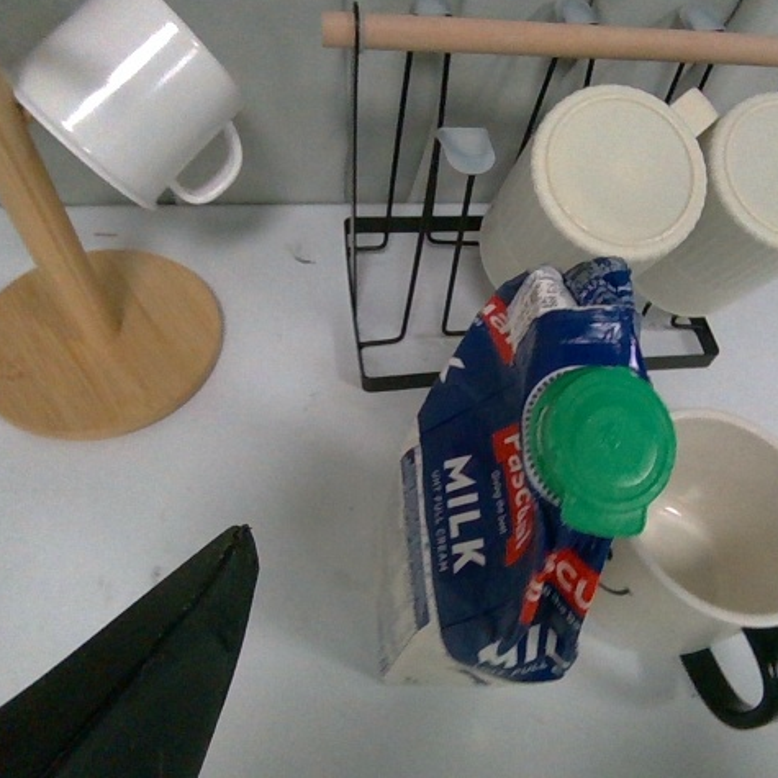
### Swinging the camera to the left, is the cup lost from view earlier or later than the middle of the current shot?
earlier

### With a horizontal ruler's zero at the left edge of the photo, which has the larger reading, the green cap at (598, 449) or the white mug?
the green cap

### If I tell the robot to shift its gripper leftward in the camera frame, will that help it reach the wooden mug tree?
yes

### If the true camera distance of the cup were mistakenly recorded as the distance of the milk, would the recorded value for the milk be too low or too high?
too high

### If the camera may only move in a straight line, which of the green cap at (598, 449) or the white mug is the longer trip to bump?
the white mug

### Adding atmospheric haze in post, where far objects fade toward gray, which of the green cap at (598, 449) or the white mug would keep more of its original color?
the green cap

